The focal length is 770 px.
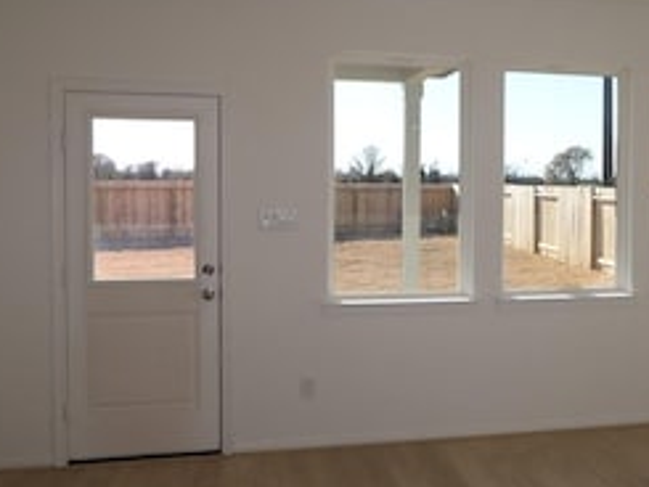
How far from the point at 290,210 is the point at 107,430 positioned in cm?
158

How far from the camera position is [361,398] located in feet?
15.5

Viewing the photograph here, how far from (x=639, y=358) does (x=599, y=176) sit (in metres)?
1.24

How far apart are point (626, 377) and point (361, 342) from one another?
1768mm

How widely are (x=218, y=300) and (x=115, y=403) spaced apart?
2.59 feet

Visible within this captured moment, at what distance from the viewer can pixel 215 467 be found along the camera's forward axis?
14.7 feet

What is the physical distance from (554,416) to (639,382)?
2.05 feet

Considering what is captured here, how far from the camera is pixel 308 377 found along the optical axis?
4.69m

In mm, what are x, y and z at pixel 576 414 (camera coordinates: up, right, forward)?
(-1103, 1640, 4814)

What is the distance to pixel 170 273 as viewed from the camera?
4625mm

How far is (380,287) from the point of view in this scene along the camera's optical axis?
4836 mm

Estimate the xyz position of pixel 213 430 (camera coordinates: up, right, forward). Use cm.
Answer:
(-106, -59, 470)

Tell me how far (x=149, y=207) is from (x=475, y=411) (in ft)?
7.51

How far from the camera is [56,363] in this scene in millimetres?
4604

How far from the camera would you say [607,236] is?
4930 millimetres

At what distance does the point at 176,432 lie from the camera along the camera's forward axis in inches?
185

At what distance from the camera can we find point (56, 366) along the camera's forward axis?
4.61 metres

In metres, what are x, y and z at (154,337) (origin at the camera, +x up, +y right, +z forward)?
(-0.52, -0.91, 4.64)
